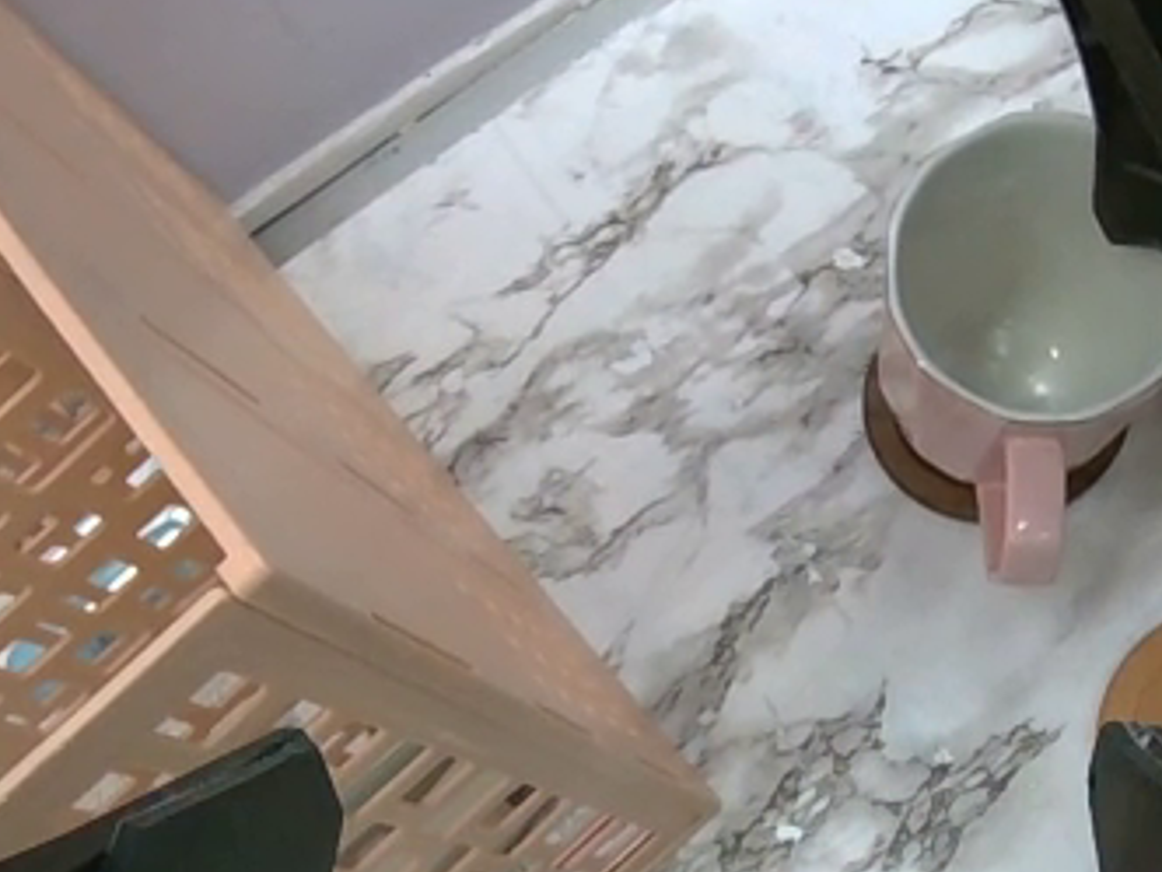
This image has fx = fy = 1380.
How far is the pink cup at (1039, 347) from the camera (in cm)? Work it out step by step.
Real span ≈ 8.5 cm
Endpoints: (918, 178), (1107, 443)
Apparent span = √((1107 - 918)² + (443 - 178)²) = 325 px
Depth = focal length × real span / apparent span = 1380 × 8.5 / 325 = 36.1 cm
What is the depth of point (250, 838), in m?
0.125
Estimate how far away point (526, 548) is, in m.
0.491
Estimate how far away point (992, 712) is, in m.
0.441
